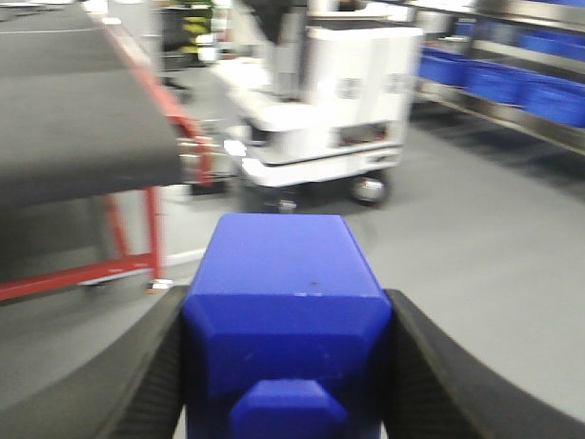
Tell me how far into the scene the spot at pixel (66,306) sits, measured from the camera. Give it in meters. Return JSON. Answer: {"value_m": 1.547}
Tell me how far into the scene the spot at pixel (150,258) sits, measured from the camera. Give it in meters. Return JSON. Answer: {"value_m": 1.631}
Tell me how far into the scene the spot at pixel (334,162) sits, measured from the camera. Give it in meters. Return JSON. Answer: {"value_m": 2.069}
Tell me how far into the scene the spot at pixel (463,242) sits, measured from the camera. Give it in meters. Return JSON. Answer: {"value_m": 2.082}
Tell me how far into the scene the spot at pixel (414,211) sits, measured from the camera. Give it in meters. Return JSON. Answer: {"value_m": 2.316}
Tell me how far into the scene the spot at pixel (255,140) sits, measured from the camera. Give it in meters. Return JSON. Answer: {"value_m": 2.064}
